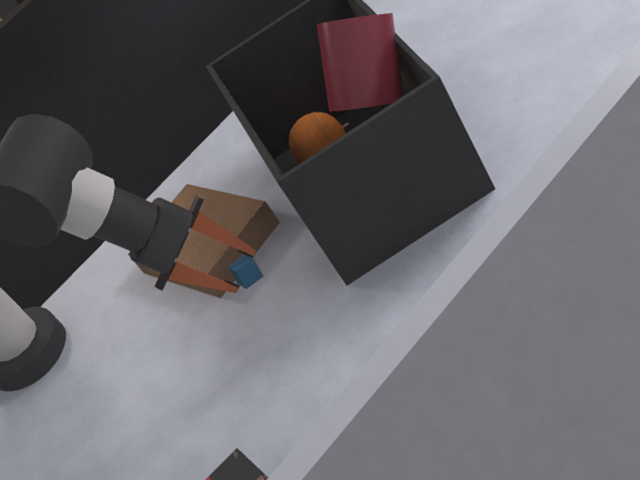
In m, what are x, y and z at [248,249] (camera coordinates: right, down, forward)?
(-0.076, 0.010, 1.186)

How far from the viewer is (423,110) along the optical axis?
45.68 inches

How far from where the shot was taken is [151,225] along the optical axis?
1105mm

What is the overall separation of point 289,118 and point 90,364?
40.5 cm

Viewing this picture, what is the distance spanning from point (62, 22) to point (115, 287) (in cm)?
39.9

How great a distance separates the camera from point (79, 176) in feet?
3.491

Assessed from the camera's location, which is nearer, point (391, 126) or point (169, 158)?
point (391, 126)

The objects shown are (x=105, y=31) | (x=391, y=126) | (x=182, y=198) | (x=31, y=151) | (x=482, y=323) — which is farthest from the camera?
(x=105, y=31)

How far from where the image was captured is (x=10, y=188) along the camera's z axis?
3.305 feet

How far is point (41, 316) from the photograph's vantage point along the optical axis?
1.421 metres

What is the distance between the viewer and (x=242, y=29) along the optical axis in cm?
176.8

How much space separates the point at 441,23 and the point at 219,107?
42.4cm

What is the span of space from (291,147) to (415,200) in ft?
0.732

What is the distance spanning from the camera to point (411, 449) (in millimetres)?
662

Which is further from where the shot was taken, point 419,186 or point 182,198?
point 182,198

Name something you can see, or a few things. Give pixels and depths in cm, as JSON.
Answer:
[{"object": "block", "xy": [245, 271], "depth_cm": 117.9}]

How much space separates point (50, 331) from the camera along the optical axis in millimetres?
1394

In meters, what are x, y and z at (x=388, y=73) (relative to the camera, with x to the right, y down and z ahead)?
(0.075, -0.183, 1.223)
